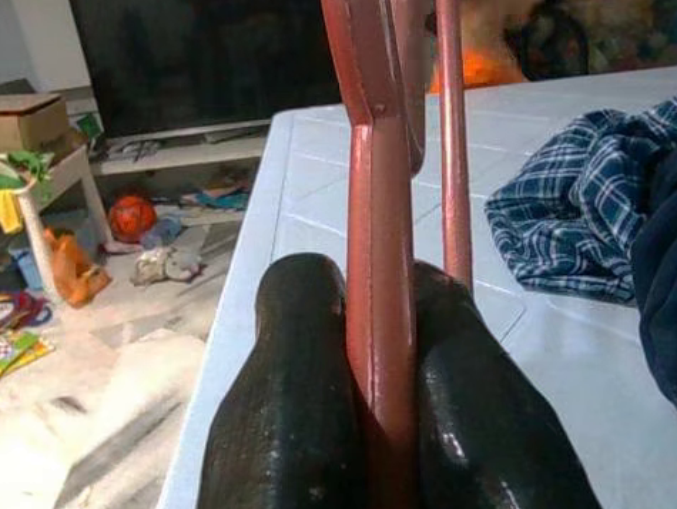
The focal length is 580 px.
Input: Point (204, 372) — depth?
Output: 11.3 in
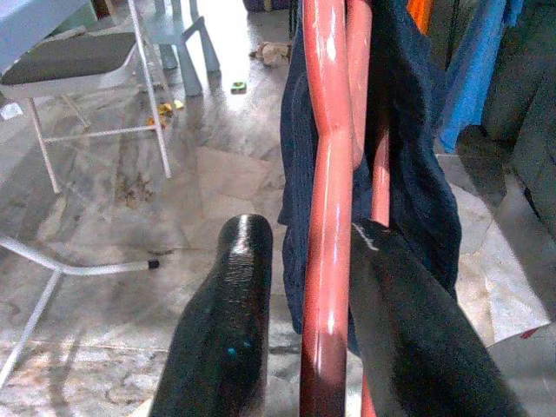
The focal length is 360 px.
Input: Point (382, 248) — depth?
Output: 3.2 in
